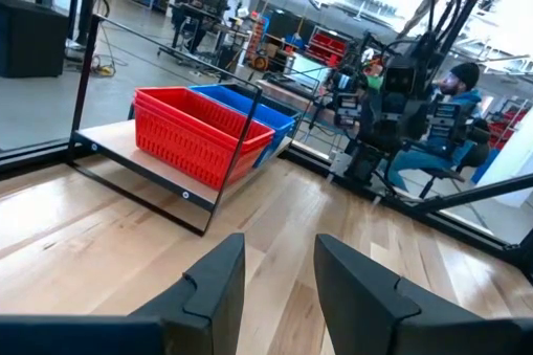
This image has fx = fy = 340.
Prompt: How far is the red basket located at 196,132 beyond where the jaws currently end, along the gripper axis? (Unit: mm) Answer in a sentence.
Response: The remaining forward travel before the fingers are even with the red basket located at 196,132 is 279 mm.

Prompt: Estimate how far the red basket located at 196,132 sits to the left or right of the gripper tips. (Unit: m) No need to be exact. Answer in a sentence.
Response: Measured left/right from the fingertips, the red basket located at 196,132 sits 0.08 m left.

